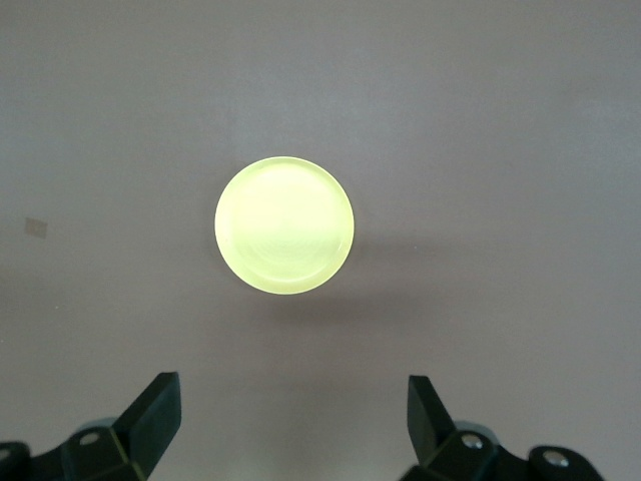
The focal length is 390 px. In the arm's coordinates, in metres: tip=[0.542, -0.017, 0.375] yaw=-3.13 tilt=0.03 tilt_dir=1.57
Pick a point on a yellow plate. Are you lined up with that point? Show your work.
Yellow plate: pixel (283, 225)
Going straight down, the gripper lands at: (312, 245)
Error right in the picture ≈ -0.039 m
Error up in the picture ≈ 0.028 m
Picture right, in the arm's axes = (cos(yaw), sin(yaw)) = (cos(-3.13), sin(-3.13)) = (-1.000, -0.012)
Picture up, in the arm's axes = (-sin(yaw), cos(yaw)) = (0.012, -1.000)
Move = error right × picture right + error up × picture up = -0.039 × (-1.000, -0.012) + 0.028 × (0.012, -1.000) = (0.039, -0.028) m
New position = tip + move = (0.542, -0.017) + (0.039, -0.028) = (0.581, -0.045) m
Length of the move = √(0.039² + (-0.028)²) = 0.048 m
Lined up (within 0.02 m)? 0.048 ≥ 0.02, so no
